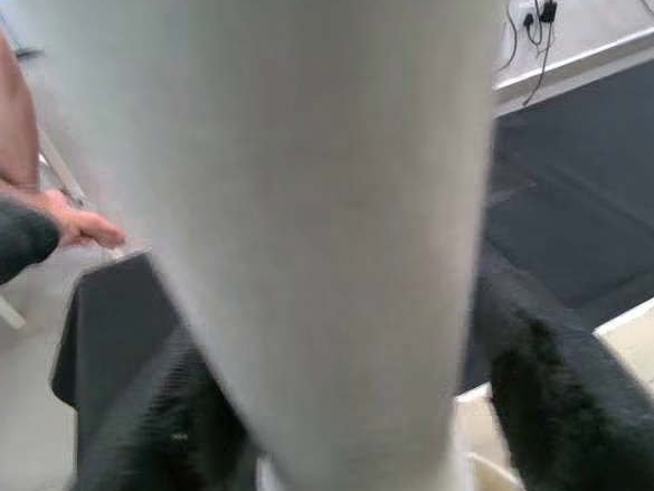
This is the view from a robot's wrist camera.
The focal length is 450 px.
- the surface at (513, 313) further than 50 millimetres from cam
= yes
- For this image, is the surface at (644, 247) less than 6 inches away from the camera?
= no
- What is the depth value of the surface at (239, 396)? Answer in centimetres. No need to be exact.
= 6
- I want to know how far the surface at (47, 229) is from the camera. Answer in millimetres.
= 121
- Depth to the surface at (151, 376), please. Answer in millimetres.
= 68
